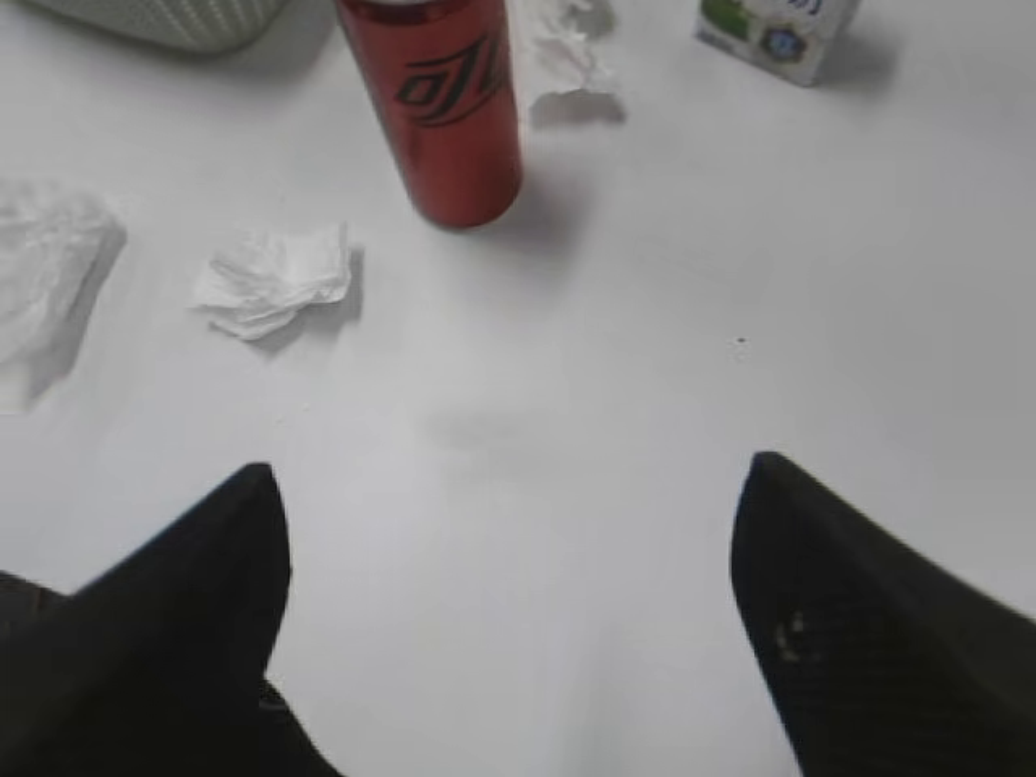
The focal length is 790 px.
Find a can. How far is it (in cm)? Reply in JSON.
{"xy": [433, 57], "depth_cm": 25.5}
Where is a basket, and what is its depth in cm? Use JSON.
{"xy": [188, 25], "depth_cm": 37.3}
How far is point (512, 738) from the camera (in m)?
0.30
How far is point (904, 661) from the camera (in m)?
0.07
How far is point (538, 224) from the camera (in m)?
0.37
